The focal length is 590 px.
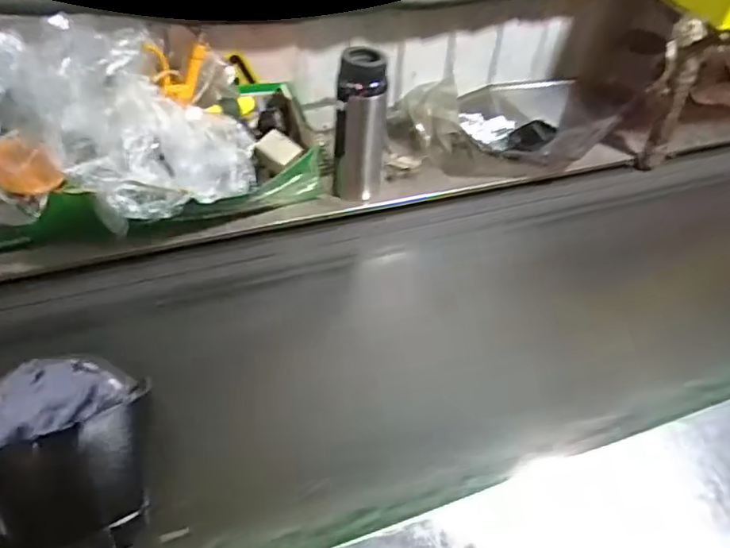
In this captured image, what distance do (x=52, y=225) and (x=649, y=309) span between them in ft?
4.143

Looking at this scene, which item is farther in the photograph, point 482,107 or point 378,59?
point 482,107

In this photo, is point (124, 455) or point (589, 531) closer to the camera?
point (124, 455)

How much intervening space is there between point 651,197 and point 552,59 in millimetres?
427

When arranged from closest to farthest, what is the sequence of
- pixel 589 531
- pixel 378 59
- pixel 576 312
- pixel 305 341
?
pixel 589 531, pixel 378 59, pixel 305 341, pixel 576 312

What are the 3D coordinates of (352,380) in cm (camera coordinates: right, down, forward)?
(-2.6, 22.8, 125.4)

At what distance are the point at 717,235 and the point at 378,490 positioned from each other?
1054mm

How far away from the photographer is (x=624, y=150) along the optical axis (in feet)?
3.631

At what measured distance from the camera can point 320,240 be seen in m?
1.169

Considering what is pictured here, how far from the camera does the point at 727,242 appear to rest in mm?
1310

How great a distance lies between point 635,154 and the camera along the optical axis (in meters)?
1.078

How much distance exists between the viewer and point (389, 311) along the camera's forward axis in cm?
125.4

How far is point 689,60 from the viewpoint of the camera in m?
0.897

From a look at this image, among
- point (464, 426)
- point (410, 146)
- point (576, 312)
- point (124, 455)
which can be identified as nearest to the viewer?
point (124, 455)

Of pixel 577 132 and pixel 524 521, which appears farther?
pixel 577 132

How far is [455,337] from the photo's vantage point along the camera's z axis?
1.303 m

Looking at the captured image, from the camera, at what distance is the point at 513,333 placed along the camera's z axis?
4.454 feet

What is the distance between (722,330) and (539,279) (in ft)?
1.470

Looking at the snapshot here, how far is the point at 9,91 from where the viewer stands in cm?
71.8

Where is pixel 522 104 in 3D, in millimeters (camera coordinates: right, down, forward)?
(290, -311, 1080)

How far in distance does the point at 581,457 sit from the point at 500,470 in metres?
0.104

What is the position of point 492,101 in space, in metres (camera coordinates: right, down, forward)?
(0.244, -0.330, 1.124)

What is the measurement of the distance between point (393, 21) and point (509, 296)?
25.43 inches
